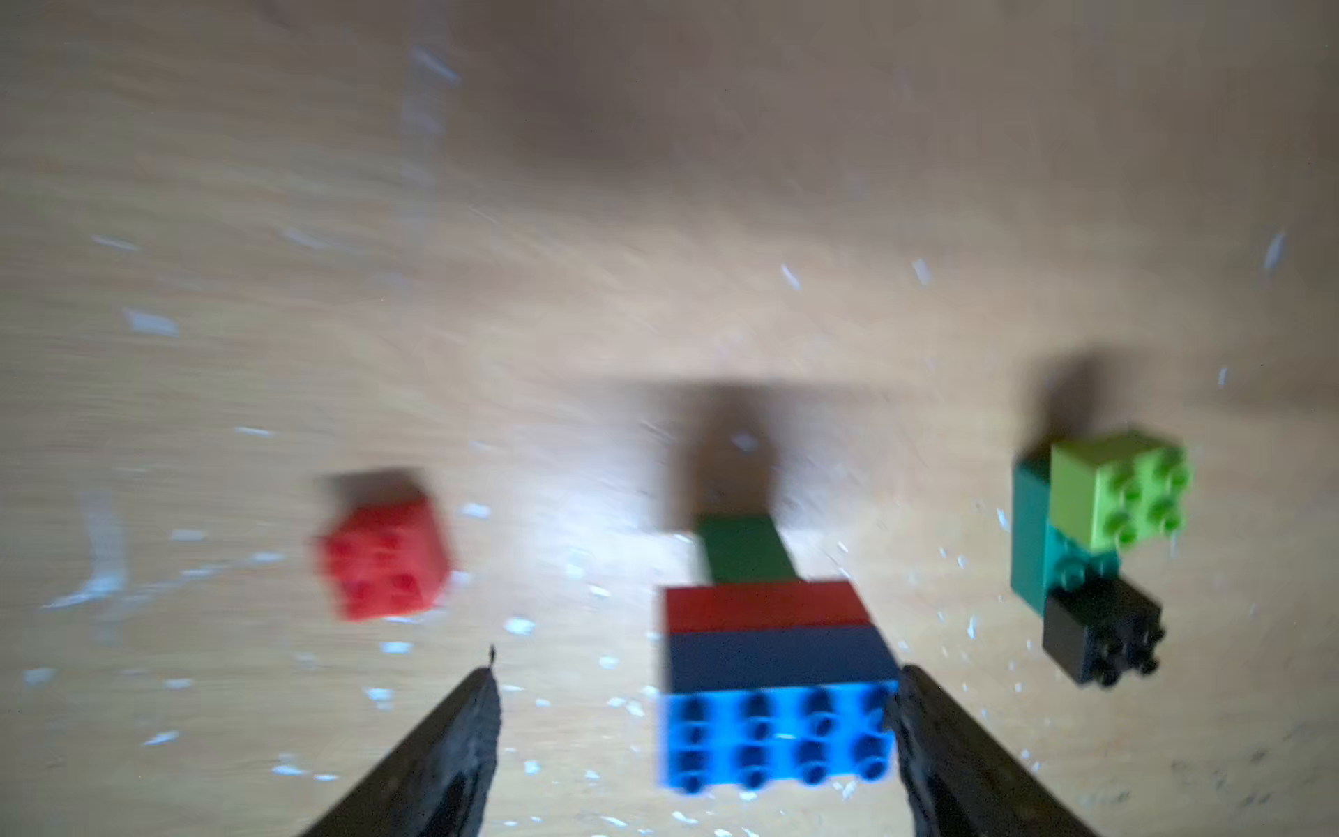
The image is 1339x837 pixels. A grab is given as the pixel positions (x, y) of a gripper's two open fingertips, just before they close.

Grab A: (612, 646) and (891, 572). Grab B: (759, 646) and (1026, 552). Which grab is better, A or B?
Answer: A

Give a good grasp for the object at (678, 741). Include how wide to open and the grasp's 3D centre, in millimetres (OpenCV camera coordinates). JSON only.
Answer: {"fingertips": [[634, 637], [872, 606]], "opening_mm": 74, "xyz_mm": [22, 56, 144]}

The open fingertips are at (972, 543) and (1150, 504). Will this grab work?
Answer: Yes

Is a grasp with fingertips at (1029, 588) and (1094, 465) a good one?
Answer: No

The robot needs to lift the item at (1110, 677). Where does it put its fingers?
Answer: [[974, 573], [1170, 431]]

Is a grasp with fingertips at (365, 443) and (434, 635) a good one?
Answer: Yes

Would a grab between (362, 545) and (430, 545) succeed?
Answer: No

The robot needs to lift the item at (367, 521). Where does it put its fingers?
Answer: [[304, 580], [492, 520]]

